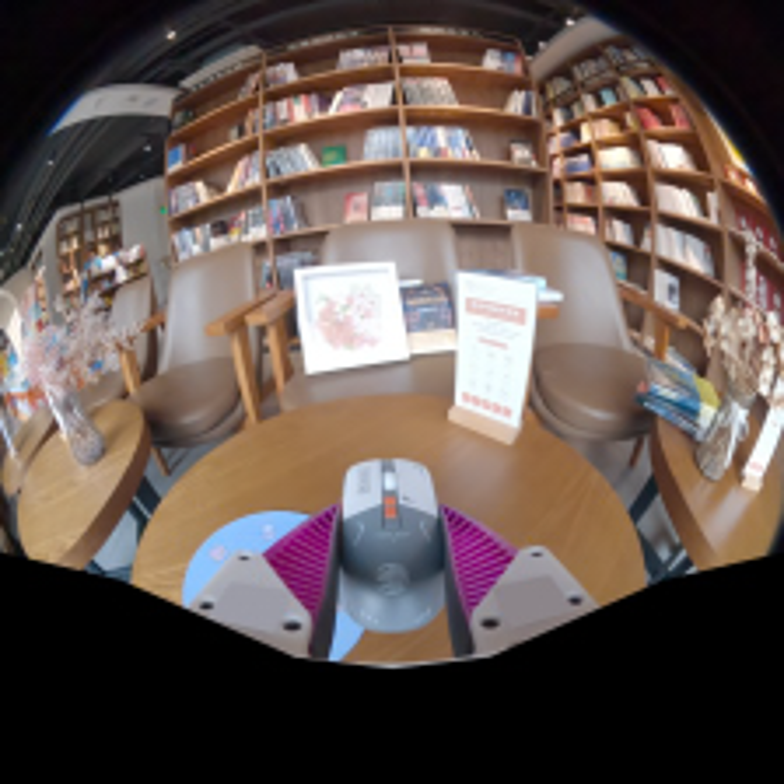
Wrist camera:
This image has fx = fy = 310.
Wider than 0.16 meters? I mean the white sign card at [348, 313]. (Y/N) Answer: Y.
